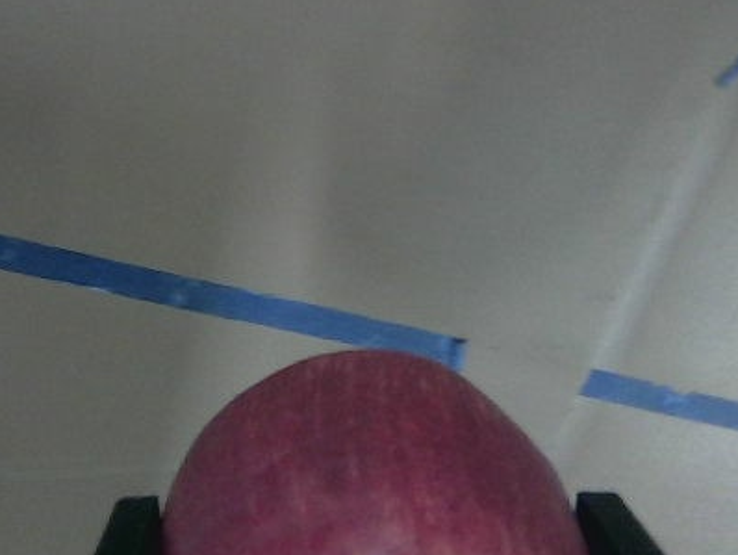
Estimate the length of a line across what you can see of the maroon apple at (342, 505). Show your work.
True span ~ 6.1 cm
Opposite edges: (165, 505), (568, 505)
Span in pixels = 568 - 165 = 403 px
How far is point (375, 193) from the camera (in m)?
0.246
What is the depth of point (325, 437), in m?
0.128
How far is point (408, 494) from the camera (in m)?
0.117
